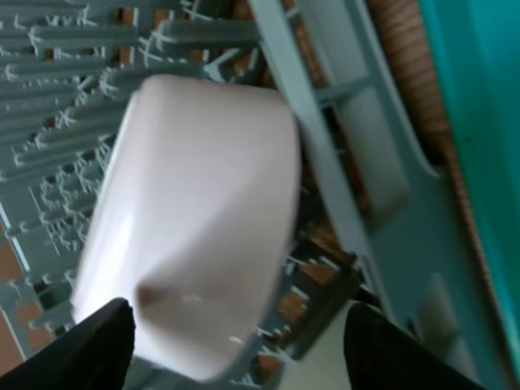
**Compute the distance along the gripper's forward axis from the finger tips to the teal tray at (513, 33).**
0.10 meters

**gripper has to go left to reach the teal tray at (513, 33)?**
no

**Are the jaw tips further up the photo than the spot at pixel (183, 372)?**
yes

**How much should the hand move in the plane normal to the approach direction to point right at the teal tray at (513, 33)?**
right 0.12 meters, then up 0.06 meters

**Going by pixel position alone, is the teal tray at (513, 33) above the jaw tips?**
yes

